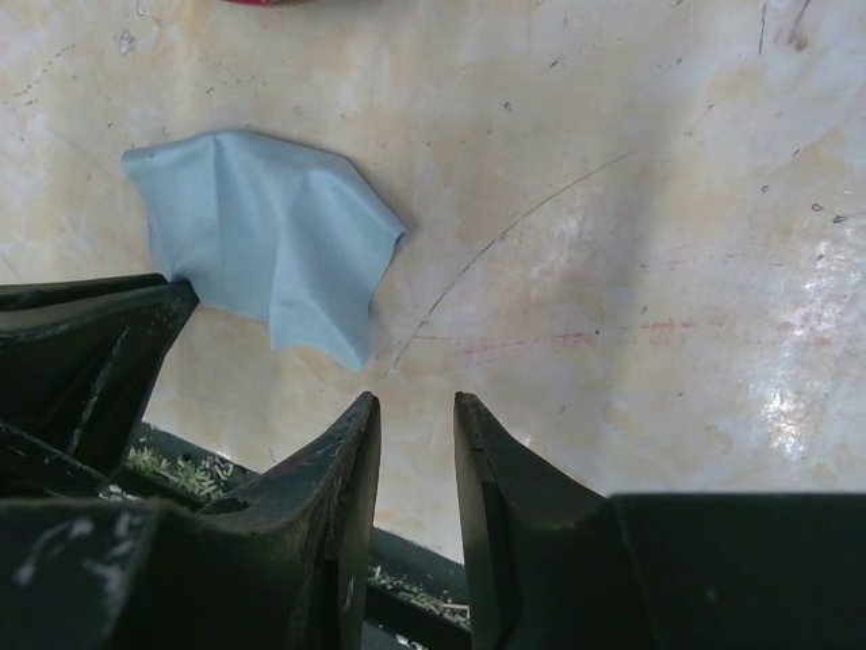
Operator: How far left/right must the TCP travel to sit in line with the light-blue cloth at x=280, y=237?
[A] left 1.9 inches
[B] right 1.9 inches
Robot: A
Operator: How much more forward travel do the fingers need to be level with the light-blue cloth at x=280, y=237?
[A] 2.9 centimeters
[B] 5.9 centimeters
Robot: B
